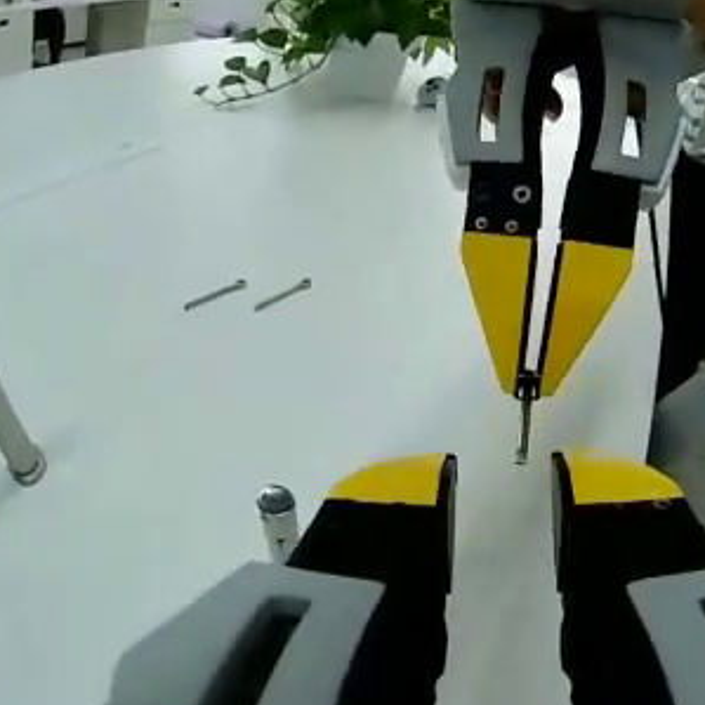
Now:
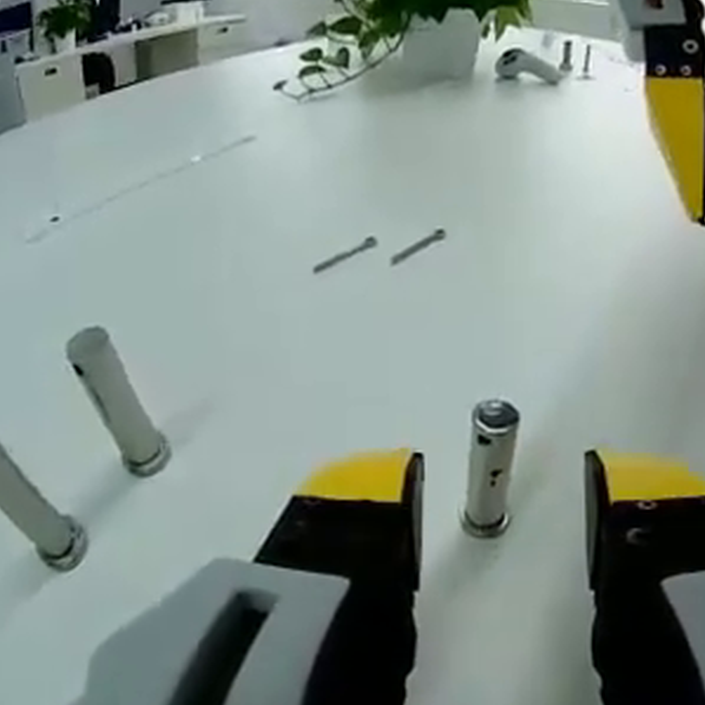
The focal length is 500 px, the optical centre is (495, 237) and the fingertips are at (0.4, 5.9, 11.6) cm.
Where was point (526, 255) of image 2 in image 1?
[387, 315]
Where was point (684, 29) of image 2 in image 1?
[519, 170]
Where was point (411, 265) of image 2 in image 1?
[274, 313]
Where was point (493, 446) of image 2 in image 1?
[272, 525]
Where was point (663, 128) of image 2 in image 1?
[478, 286]
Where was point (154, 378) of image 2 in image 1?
[36, 398]
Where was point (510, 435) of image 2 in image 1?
[289, 517]
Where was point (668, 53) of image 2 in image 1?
[493, 201]
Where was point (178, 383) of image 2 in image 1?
[59, 400]
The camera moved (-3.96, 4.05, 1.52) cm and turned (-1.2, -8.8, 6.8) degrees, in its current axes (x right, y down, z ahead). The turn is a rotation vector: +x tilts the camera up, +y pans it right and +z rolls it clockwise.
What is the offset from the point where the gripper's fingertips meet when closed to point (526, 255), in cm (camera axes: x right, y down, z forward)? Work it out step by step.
Same point in image 1: (387, 315)
Lens distortion: small
Corrected for the turn = (387, 315) rotated by (1.2, 8.8, -6.8) degrees = (475, 310)
Shift in y = 310 - 255 = 55 px
Pixels from centre = 310 - 237 = 73 px
Depth = (focal length * move down - pixels from centre * move ahead) / shift = (500 * 4.05 - 73 * 1.52) / 55 = (2025 - 110.96) / 55 = 1914.04 / 55 = 34.8 cm
Right of the camera = (x - centre x) * depth / focal length = (526 - 495) * 34.8 / 500 = 2.2 cm
Down from the camera = (y - centre y) * depth / focal length = (255 - 237) * 34.8 / 500 = 1.3 cm
Offset = (right, down, depth) - fingertips = (2.2, 1.3, 34.8) - (0.4, 5.9, 11.6) = (1.8, -4.6, 23.2) cm
Would the fingertips close on that exact spot? no
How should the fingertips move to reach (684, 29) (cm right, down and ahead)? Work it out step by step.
Same point in image 1: (519, 170)
Lens distortion: too large to triangulate
Estimated depth ~ 15.7 cm
Right of the camera ~ 6.7 cm
Down from the camera ~ -7.4 cm
Offset = (right, down, depth) - fingertips = (6.7, -7.4, 15.7) - (0.4, 5.9, 11.6) = (6.3, -13.3, 4.1) cm
Would the fingertips close on that exact spot? no
